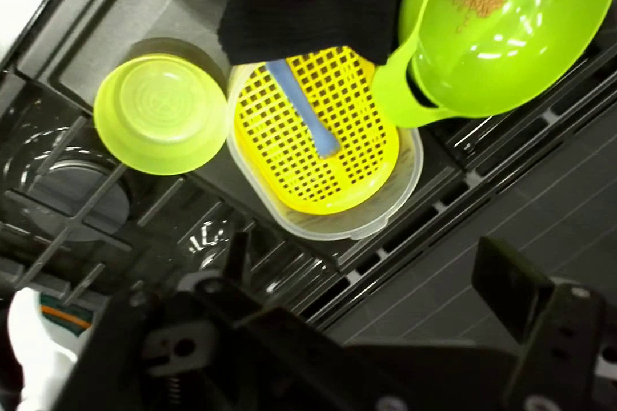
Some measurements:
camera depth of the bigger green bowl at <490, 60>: 44.4 centimeters
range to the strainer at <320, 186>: 50.3 centimeters
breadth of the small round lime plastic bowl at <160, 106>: 11.8 centimeters
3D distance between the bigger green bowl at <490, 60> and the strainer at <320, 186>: 22.7 centimeters
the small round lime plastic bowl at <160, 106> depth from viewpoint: 41.6 centimeters
